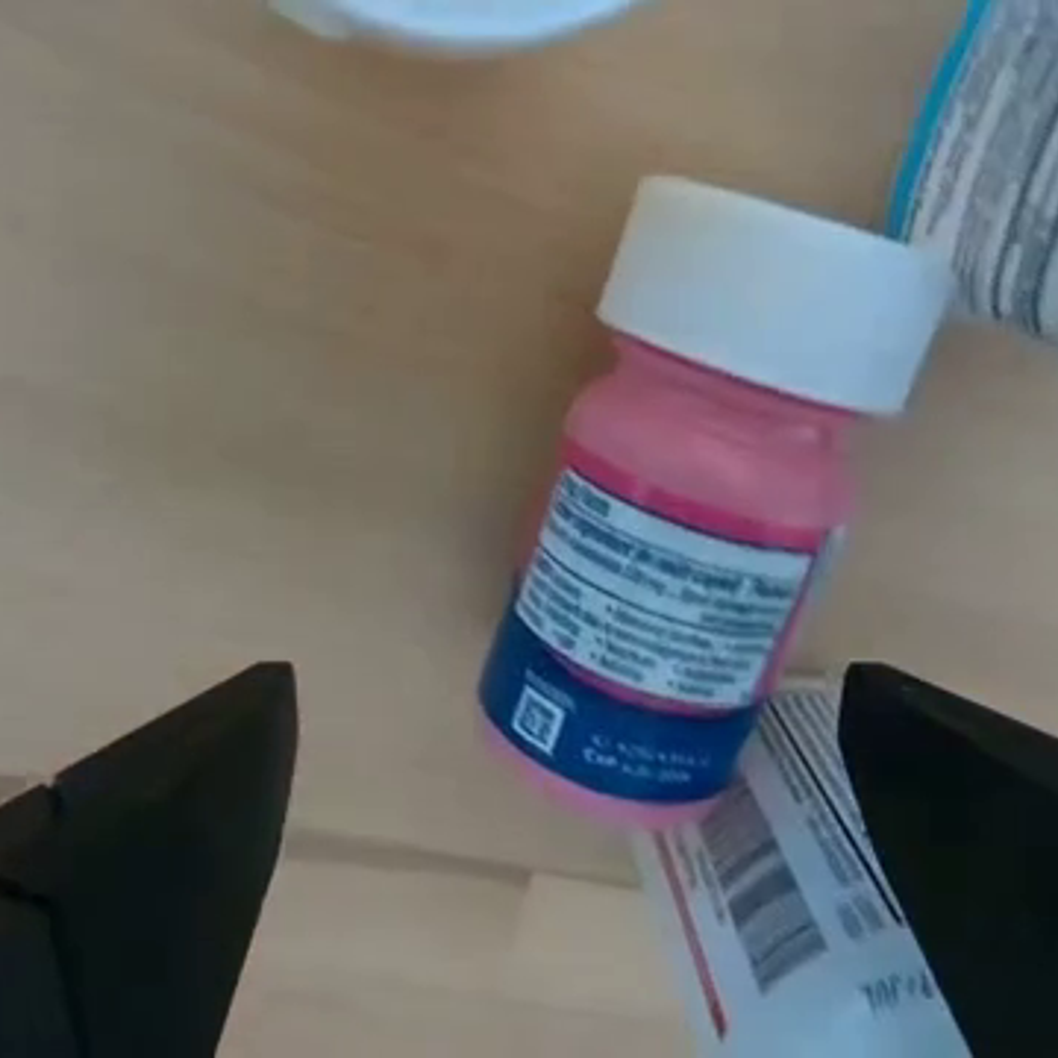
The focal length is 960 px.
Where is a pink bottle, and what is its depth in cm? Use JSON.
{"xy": [774, 310], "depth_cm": 10.4}
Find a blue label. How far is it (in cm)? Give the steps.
Pixel: (656, 759)
Endpoints: (485, 666), (730, 773)
Apparent size = √((730 − 485)² + (773 − 666)²) = 267 px
Real size ≈ 3.5 cm
Depth = focal length × real size ÷ apparent size = 960 × 3.5 ÷ 267 = 12.6 cm
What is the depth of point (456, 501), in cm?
14.6
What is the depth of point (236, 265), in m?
0.131
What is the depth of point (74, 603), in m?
0.150
